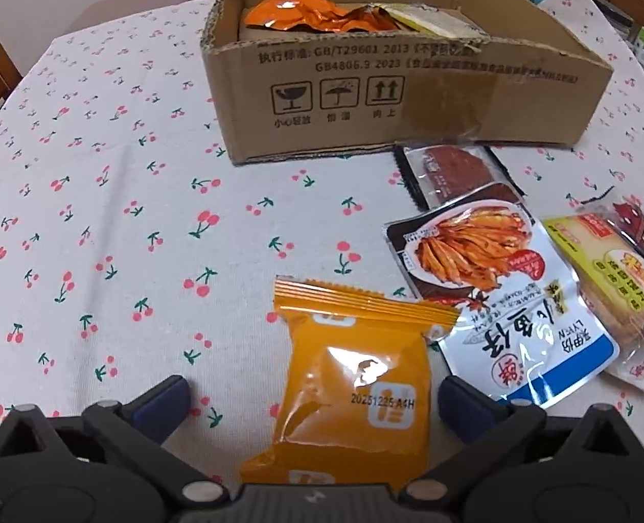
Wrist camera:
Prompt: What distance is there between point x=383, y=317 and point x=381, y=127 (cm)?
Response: 11.9 centimeters

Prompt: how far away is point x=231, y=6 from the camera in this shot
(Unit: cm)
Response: 24.9 centimeters

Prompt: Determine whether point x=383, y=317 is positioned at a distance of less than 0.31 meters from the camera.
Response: Yes

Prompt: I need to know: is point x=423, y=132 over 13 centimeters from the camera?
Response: Yes

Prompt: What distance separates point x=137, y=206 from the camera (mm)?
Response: 200 millimeters

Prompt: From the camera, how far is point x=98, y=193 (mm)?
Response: 206 millimeters

